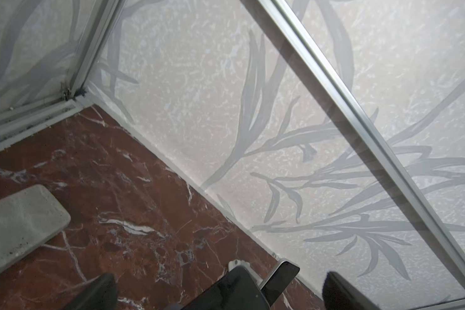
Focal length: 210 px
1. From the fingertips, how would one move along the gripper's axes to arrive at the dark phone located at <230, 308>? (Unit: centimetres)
right 1.6 cm, down 19.9 cm, forward 11.0 cm
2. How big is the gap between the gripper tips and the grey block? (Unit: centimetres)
28.8 cm
